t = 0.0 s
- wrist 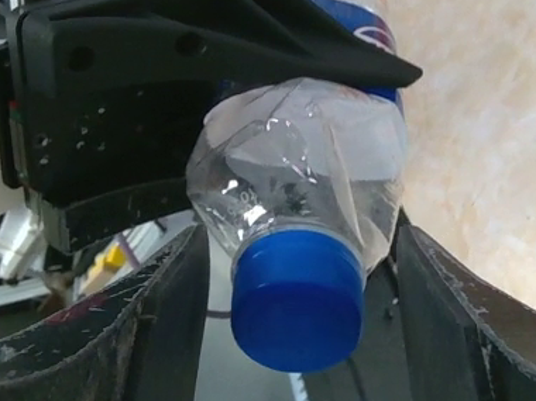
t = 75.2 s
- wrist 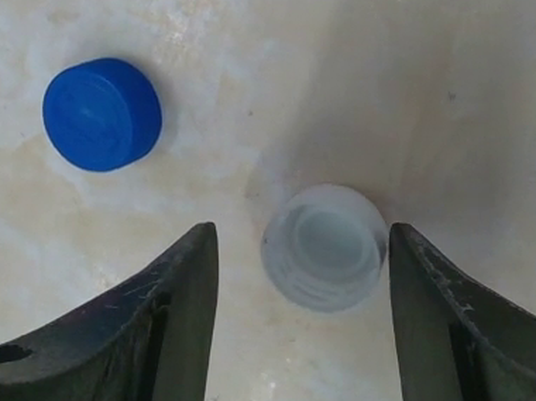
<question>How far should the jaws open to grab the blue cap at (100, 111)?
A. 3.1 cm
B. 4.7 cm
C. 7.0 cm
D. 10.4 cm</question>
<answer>A</answer>
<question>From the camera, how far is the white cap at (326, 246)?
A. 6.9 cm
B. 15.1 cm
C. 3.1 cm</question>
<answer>B</answer>
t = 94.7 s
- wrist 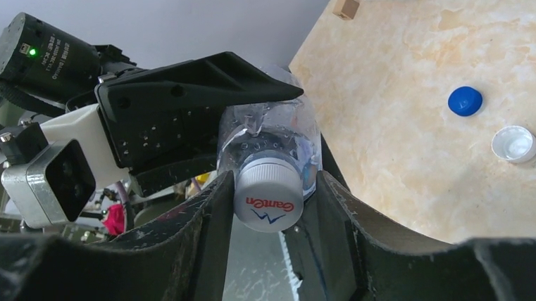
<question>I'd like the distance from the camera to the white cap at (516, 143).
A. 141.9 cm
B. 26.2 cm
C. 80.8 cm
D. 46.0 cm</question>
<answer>B</answer>
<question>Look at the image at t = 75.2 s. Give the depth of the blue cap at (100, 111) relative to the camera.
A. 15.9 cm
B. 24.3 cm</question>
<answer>A</answer>
